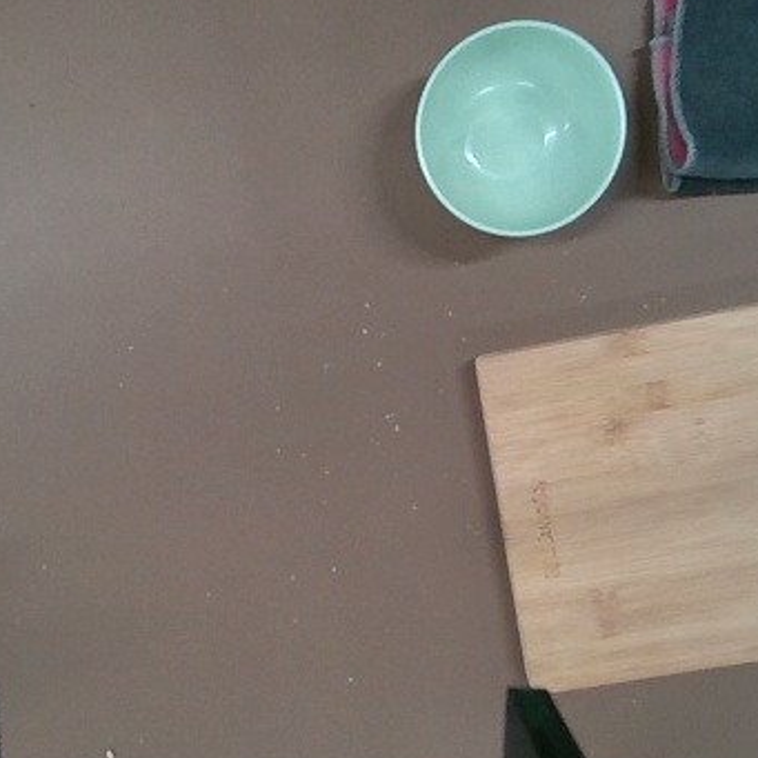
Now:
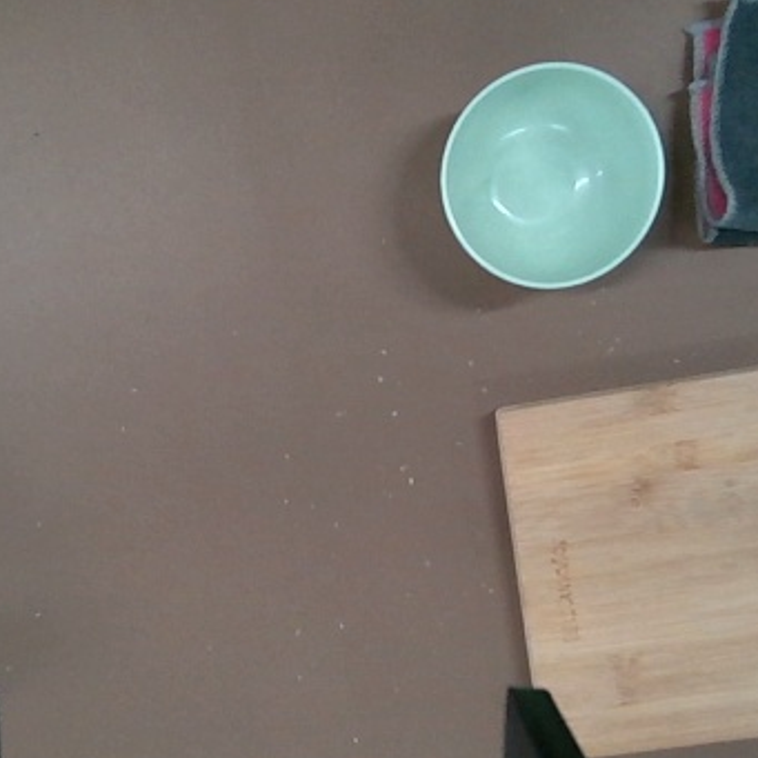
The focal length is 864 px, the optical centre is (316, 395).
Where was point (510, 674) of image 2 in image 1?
[496, 612]
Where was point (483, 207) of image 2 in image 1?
[457, 163]
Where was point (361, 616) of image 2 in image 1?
[352, 560]
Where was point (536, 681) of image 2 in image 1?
[521, 616]
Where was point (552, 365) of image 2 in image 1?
[528, 314]
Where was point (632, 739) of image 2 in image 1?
[613, 669]
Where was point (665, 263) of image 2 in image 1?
[633, 212]
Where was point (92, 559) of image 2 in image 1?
[94, 511]
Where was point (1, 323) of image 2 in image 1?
[2, 287]
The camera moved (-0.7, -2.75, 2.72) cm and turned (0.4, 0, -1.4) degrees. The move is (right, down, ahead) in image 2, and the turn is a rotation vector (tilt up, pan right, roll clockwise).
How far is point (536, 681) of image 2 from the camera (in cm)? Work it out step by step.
Same point in image 1: (521, 616)
Lens distortion: small
Without the rotation = (521, 616) rotated by (-0.4, 0, 1.4) degrees = (516, 627)
Parallax in y = 627 - 681 = -54 px
Pixels from centre = 627 - 395 = 232 px
Depth = (focal length * move down - pixels from centre * move ahead) / parallax = (864 * (-2.75) - 232 * 2.72) / (-54) = (-2376 - 631.04) / (-54) = -3007.04 / (-54) = 55.7 cm
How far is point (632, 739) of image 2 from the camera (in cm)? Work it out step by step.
Same point in image 1: (613, 669)
Lens distortion: small
Without the rotation = (613, 669) rotated by (-0.4, 0, 1.4) degrees = (607, 683)
Parallax in y = 683 - 739 = -56 px
Pixels from centre = 683 - 395 = 288 px
Depth = (focal length * move down - pixels from centre * move ahead) / parallax = (864 * (-2.75) - 288 * 2.72) / (-56) = (-2376 - 783.36) / (-56) = -3159.36 / (-56) = 56.4 cm
